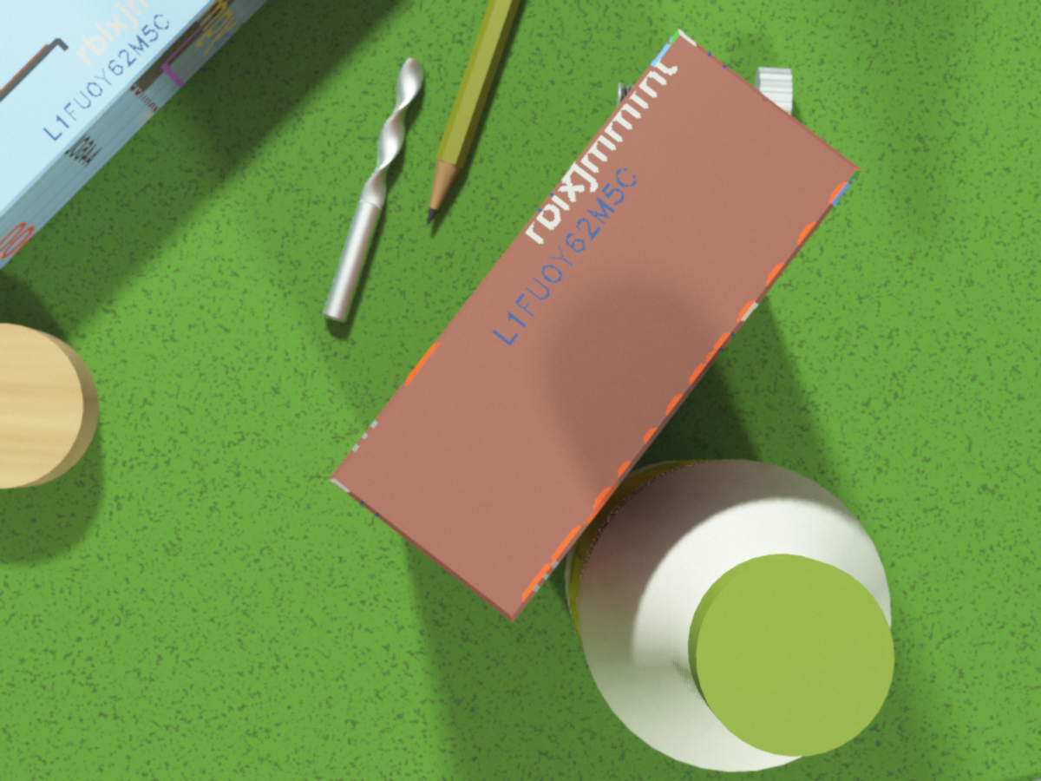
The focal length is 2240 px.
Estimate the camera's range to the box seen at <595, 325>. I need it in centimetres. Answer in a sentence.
The box seen at <595, 325> has a depth from the camera of 38.9 cm.
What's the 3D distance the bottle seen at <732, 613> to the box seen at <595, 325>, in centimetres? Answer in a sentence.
Measured in 3D, the distance from the bottle seen at <732, 613> to the box seen at <595, 325> is 7.0 cm.
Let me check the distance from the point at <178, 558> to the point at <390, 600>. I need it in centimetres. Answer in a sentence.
In the real scene, the point at <178, 558> and the point at <390, 600> are separated by 5.5 cm, point to point.
